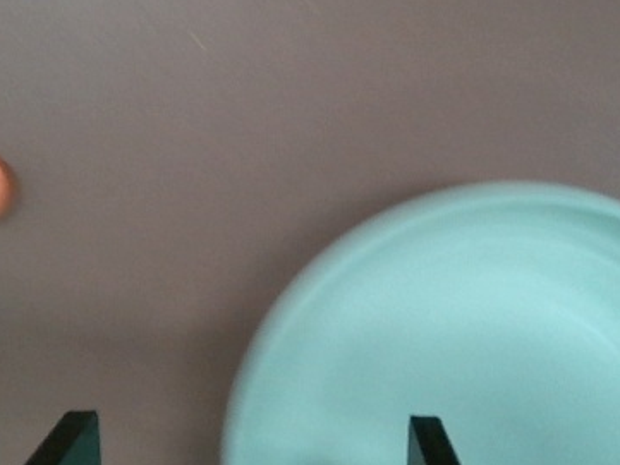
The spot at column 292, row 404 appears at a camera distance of 24 centimetres.
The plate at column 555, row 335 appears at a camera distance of 25 centimetres.
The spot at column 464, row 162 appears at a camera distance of 25 centimetres.
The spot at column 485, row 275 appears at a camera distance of 24 centimetres.
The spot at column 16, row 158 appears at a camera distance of 25 centimetres.
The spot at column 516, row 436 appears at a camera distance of 25 centimetres.
